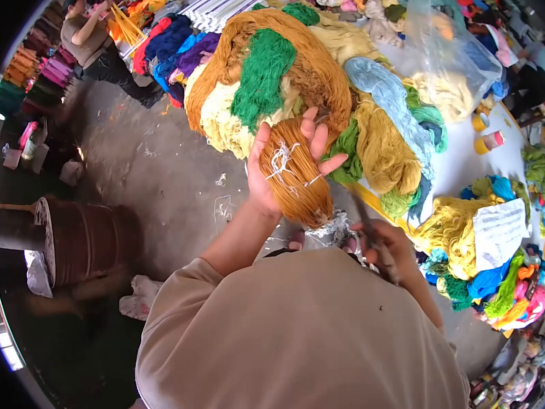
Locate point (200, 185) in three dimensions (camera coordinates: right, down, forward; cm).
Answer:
(-54.4, -14.2, 150.7)

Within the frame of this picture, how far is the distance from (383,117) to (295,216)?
501 millimetres

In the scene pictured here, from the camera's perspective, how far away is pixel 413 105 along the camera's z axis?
2.073 ft

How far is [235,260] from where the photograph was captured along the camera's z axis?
0.34 metres

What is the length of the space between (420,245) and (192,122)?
3.362ft

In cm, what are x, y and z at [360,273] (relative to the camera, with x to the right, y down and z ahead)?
(11.9, 9.4, 25.8)

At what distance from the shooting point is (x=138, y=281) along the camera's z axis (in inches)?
50.93

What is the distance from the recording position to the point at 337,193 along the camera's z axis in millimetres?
1317

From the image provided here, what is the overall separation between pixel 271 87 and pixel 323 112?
25.7 cm

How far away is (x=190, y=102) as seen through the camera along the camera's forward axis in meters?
0.71

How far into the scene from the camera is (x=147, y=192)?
1550 mm

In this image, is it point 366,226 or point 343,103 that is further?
point 343,103

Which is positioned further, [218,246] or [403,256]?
[218,246]

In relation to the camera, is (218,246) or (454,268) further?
(454,268)

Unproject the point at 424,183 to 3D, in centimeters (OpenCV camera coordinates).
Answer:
(51.9, -7.5, 58.1)

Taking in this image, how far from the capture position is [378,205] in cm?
67.2

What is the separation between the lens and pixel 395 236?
0.27m

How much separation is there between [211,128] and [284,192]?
633 millimetres

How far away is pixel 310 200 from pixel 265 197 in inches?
2.58

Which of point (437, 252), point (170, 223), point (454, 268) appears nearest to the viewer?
point (454, 268)

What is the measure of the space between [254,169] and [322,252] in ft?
0.52

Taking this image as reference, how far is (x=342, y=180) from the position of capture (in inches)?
27.15

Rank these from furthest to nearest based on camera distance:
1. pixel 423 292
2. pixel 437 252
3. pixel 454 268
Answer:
1. pixel 437 252
2. pixel 454 268
3. pixel 423 292
